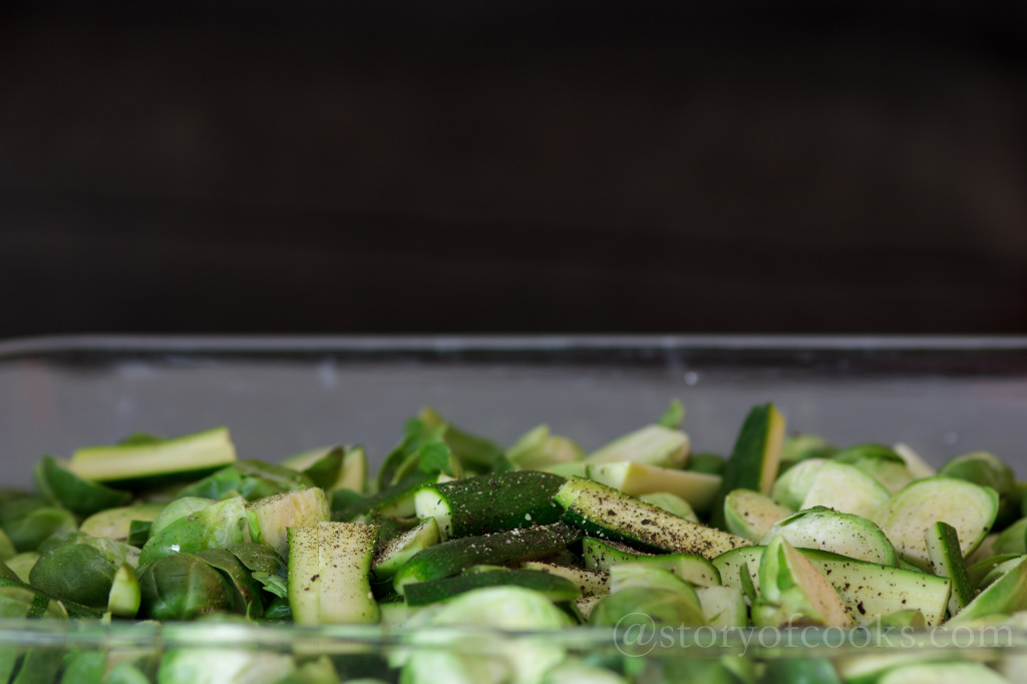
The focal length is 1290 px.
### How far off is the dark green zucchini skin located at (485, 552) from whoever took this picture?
32.3 centimetres, roughly.

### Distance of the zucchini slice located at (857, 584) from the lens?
Close to 32.9 centimetres.

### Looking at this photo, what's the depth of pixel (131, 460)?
Depth: 45.6 centimetres.

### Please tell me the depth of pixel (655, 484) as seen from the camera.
That's 42.1 centimetres.

